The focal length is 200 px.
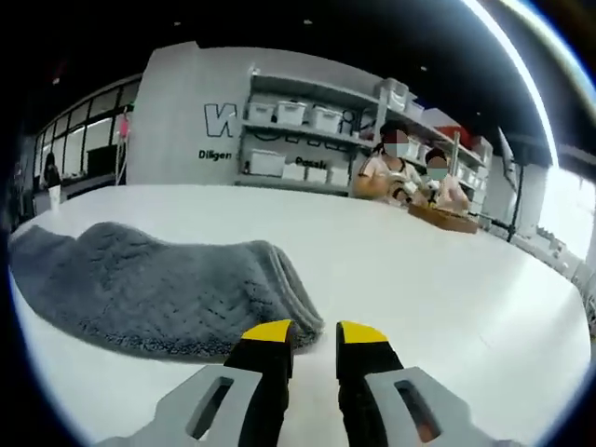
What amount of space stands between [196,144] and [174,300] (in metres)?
2.640

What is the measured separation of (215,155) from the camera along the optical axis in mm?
2200

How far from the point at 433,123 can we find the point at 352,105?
196.3 cm

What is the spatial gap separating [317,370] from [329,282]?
127 mm

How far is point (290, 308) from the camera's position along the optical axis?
0.509ft

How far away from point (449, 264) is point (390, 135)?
1.055 meters

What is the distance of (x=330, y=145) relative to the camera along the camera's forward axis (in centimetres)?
251.2

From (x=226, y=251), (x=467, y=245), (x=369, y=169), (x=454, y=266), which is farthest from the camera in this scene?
(x=369, y=169)

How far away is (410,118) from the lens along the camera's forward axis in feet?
6.606

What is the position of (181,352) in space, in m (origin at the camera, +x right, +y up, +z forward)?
(-0.094, -0.089, 0.102)

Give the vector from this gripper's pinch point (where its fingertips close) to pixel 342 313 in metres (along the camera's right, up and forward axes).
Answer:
(0.022, -0.027, 0.058)

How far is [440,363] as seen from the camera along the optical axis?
11.8cm

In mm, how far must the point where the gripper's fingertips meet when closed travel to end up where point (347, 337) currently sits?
43

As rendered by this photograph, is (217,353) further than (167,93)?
No

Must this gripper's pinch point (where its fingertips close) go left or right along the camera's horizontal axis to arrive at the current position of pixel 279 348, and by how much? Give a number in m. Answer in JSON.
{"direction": "left", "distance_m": 0.025}

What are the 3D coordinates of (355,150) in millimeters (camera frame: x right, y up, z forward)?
(649, 1157, 2573)

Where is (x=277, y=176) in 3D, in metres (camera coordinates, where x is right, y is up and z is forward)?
(-0.352, 0.623, 2.130)

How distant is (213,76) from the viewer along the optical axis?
5.744 ft

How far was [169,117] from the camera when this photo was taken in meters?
1.767

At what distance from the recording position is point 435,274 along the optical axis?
29.2 centimetres

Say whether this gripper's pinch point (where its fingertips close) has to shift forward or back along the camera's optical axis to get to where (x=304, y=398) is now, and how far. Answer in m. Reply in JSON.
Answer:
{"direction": "back", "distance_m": 0.033}

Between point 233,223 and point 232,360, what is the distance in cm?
34.4

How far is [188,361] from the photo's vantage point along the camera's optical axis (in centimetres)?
10.0

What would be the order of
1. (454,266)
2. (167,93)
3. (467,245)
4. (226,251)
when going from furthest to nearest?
(167,93) > (467,245) > (454,266) > (226,251)

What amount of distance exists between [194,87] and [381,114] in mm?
2408

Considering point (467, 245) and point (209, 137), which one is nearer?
point (467, 245)
